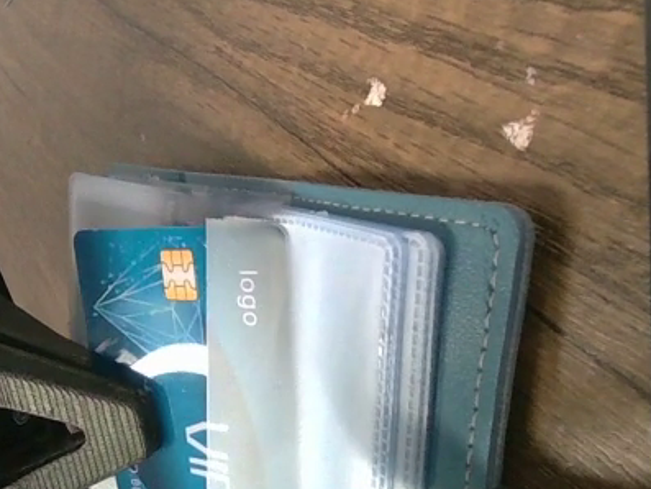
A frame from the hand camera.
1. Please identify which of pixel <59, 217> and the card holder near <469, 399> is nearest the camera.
The card holder near <469, 399>.
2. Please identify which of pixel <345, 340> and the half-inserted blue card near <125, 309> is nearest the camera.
Pixel <345, 340>.
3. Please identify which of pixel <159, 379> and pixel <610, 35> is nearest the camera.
Pixel <610, 35>.
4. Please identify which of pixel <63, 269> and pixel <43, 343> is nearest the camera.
Pixel <43, 343>.
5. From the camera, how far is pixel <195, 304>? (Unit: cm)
13.0 cm.
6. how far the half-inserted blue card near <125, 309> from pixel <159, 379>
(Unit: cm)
1.8 cm.
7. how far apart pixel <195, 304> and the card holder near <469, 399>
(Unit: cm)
6.2 cm.
